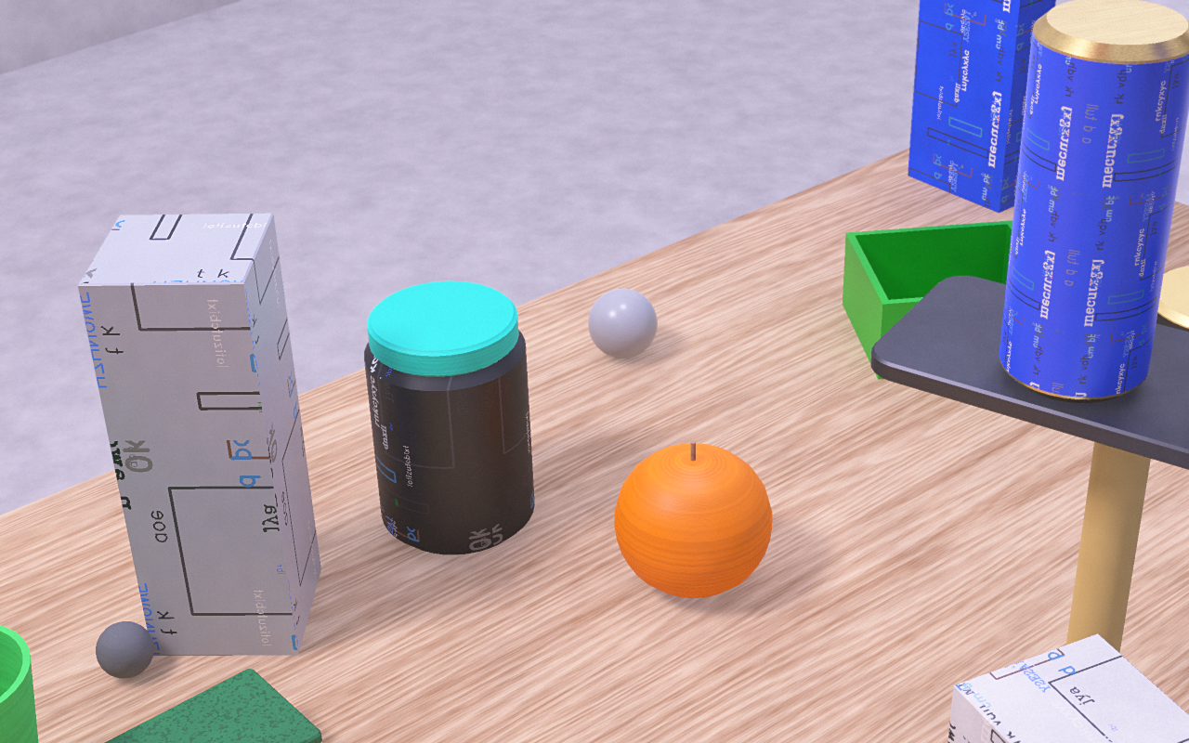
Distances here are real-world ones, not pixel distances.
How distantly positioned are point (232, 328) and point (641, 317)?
14.03 inches

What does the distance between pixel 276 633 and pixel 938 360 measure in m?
0.36

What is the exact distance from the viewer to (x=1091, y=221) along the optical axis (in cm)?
59.1

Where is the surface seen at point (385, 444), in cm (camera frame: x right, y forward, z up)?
(-10.6, 90.0, -3.7)

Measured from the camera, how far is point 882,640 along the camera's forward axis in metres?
0.86

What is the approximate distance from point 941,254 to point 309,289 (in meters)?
1.73

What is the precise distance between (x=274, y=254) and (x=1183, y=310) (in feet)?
1.81

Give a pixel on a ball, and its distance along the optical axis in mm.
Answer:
(622, 323), 1066 mm

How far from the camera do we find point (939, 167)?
1281mm

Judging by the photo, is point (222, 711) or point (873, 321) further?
point (873, 321)

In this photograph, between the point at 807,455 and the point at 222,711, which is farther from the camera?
the point at 807,455

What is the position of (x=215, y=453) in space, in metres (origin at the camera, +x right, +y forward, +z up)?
(-0.171, 0.799, -0.037)

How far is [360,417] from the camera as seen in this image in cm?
104.4

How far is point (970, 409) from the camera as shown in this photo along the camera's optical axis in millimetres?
1032

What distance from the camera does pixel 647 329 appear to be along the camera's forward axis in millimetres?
1073

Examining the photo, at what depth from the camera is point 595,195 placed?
2990 mm

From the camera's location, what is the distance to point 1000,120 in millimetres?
1220

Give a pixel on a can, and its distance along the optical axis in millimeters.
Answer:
[1094, 197], 586 millimeters

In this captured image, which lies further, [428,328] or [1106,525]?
[428,328]
